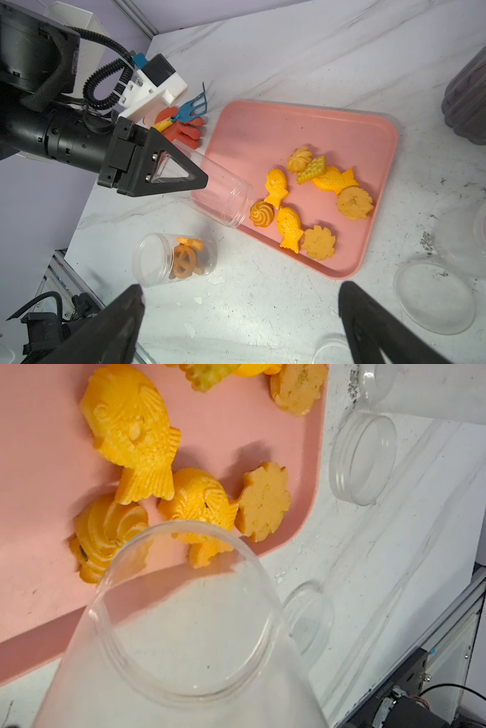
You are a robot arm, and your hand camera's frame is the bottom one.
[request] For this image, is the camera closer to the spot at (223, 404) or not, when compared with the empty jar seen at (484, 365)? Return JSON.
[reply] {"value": true}
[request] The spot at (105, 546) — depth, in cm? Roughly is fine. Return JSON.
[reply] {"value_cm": 19}
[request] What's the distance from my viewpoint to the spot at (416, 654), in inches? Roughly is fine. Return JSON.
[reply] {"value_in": 24}
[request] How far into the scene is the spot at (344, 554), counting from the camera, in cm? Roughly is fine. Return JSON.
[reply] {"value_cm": 39}
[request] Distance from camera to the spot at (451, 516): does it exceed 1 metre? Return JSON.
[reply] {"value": false}
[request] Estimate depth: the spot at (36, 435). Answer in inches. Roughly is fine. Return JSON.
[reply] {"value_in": 6}
